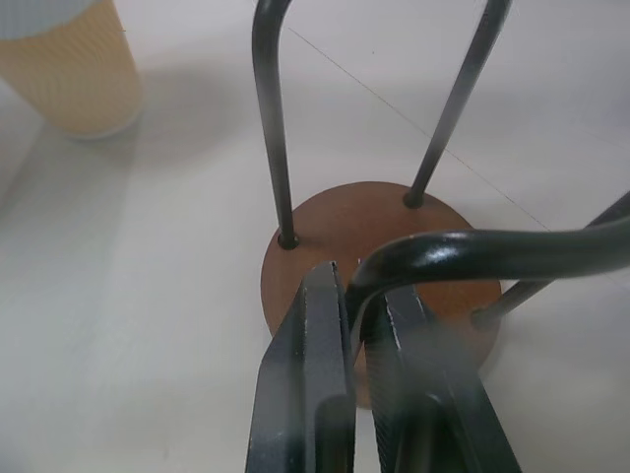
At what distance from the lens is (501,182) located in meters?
0.208

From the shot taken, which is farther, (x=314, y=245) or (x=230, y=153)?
(x=230, y=153)

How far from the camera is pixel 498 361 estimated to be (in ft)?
0.530

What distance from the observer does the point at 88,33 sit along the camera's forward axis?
0.171 meters

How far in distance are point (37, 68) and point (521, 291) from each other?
0.220 m

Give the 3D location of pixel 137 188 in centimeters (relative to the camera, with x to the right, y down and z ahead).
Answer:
(-9.4, -2.6, 20.9)

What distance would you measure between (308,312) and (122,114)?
0.197 meters

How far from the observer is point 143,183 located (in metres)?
0.211

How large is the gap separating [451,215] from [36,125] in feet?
0.797

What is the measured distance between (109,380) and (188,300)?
4.5 centimetres

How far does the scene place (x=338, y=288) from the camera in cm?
7.6

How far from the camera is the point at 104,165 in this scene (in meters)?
0.217

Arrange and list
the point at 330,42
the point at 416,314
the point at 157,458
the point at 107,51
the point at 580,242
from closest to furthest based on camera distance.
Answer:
the point at 580,242
the point at 416,314
the point at 157,458
the point at 107,51
the point at 330,42

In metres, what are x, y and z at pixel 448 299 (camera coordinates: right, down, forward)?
(0.054, 0.024, 0.152)

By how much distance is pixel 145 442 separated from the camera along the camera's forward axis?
149 millimetres

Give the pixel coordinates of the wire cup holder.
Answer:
(379, 252)

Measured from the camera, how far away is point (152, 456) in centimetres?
14.6

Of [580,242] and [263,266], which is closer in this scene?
[580,242]
